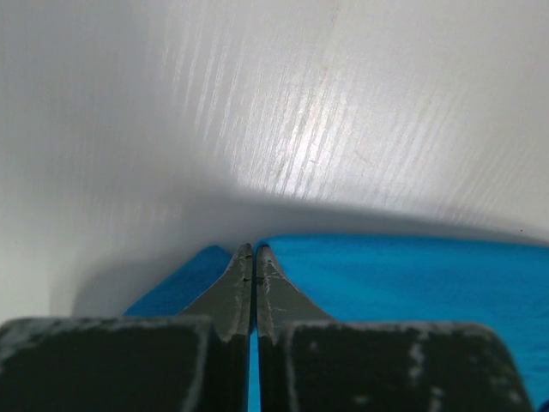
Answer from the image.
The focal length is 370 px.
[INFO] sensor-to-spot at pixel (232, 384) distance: 5.7cm
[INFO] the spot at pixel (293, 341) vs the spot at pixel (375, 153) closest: the spot at pixel (293, 341)
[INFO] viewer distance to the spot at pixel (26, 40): 10.7cm
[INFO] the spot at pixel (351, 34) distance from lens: 13.1cm
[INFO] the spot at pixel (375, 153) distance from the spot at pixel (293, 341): 13.6cm
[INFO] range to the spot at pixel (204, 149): 13.9cm
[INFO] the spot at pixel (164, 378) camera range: 3.1cm
